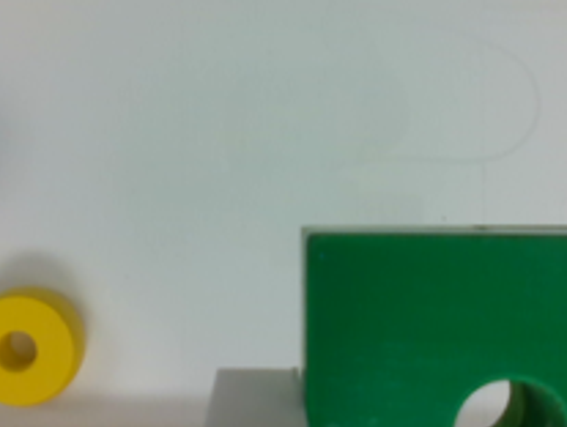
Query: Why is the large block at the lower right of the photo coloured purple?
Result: The large block at the lower right is green, not purple.
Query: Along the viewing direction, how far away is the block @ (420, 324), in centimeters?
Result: 11.0
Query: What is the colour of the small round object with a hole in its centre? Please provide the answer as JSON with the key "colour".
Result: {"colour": "yellow"}
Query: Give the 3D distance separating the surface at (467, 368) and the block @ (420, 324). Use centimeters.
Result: 0.8
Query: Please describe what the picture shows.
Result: The picture shows a pale, smooth surface with a round object that has a hole in its middle at the lower left, and a large flat-faced block with a circular opening at the lower right.
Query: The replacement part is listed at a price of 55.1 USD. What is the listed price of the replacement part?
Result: 55.1 USD
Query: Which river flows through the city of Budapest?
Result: The Danube flows through Budapest.
